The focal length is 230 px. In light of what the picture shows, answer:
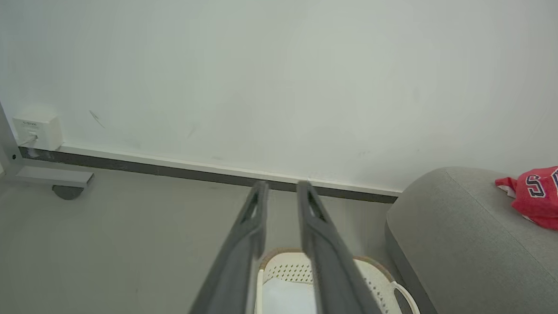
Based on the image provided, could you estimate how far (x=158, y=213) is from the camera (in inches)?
25.04

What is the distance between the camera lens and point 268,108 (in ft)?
2.238

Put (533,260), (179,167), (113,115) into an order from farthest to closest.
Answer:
(179,167) → (113,115) → (533,260)

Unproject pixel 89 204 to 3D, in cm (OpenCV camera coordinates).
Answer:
(-51.5, 12.8, 60.1)

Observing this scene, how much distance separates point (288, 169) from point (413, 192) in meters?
0.386

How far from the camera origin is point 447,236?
49.4cm

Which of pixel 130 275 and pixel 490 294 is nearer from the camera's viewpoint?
pixel 490 294

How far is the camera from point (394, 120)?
29.52 inches

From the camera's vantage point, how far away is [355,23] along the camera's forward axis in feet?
1.924

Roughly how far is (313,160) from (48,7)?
783 millimetres

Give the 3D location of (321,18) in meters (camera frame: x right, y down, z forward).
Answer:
(0.103, -0.335, 0.573)

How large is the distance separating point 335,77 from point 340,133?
179 mm

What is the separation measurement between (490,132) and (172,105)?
1.070m

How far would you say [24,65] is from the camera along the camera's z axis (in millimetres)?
544

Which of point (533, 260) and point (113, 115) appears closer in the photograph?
point (533, 260)

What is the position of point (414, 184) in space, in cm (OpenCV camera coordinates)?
(37.6, 7.6, 63.4)

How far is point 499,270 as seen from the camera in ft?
1.281

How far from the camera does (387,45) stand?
62.3 cm

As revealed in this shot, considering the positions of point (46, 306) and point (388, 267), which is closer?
point (46, 306)

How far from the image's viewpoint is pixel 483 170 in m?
0.583

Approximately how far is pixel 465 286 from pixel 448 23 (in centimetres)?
63.5

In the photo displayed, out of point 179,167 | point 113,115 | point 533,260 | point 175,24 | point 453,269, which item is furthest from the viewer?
point 179,167

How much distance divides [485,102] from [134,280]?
111.9 centimetres
